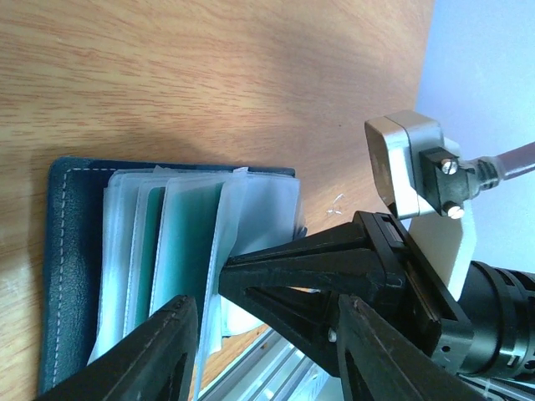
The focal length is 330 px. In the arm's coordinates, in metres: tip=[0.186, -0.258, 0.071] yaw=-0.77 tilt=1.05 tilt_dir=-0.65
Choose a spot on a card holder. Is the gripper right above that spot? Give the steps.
Card holder: at (78, 180)
Going straight down, the gripper lands at: (147, 265)
Offset right in the picture ≈ -0.013 m
Offset up in the picture ≈ 0.035 m
Picture right, in the arm's axes = (cos(yaw), sin(yaw)) = (cos(-0.77), sin(-0.77)) = (0.718, -0.696)
Picture up, in the arm's axes = (-sin(yaw), cos(yaw)) = (0.696, 0.718)
Move = offset right × picture right + offset up × picture up = -0.013 × (0.718, -0.696) + 0.035 × (0.696, 0.718) = (0.015, 0.034) m
Goal = tip + move = (0.186, -0.258) + (0.015, 0.034) = (0.201, -0.224) m
Length of the move = √(0.015² + 0.034²) = 0.037 m
Lined up (within 0.02 m)? 0.037 ≥ 0.02, so no
